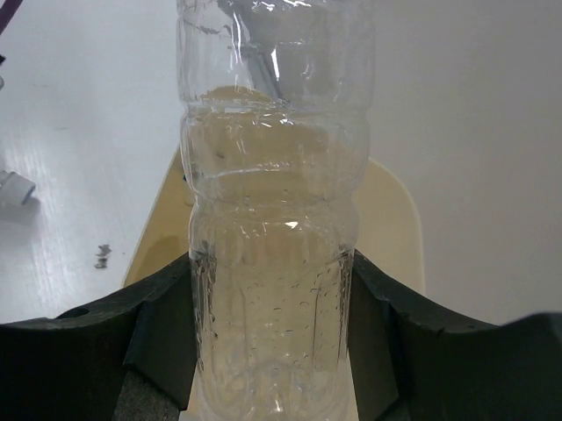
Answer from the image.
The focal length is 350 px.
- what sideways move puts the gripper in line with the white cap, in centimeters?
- Left by 29.4 cm
